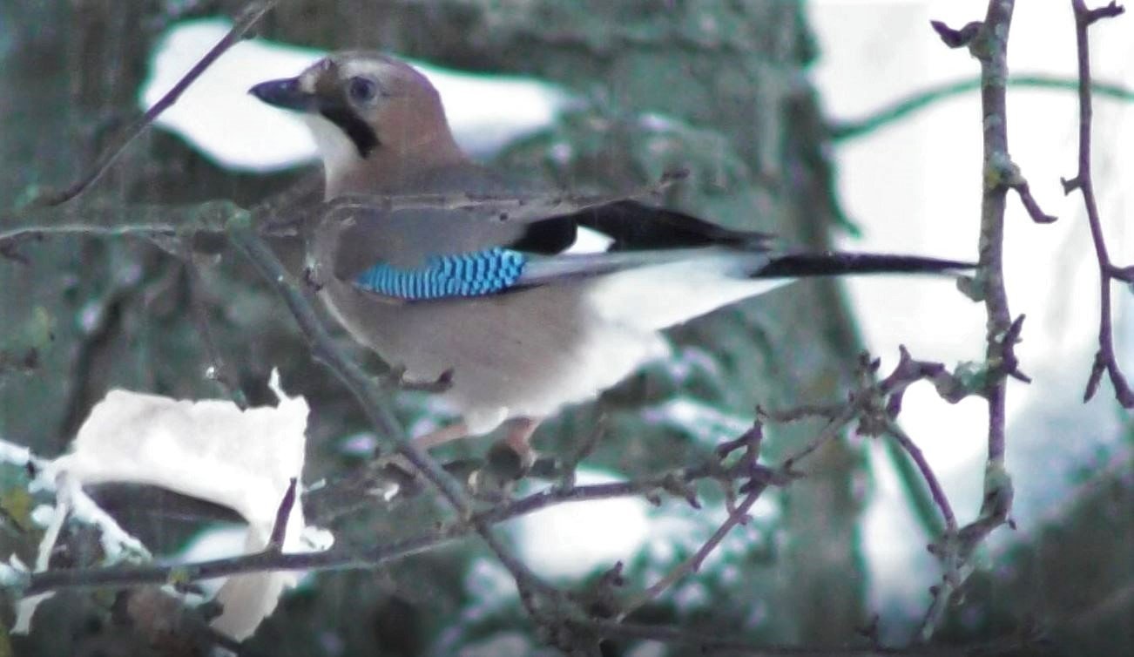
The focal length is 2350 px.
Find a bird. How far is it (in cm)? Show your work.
Position in the image: (505, 261)
Endpoints: (250, 91), (969, 267)
Size in the image = sqrt((969 - 250)^2 + (267 - 91)^2) = 740 px
True size ≈ 33.0 cm
Depth = focal length * true size / size in the image = 2350 * 33.0 / 740 = 104.8 cm
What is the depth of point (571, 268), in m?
1.03
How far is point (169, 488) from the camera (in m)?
0.88
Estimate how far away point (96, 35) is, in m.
1.23
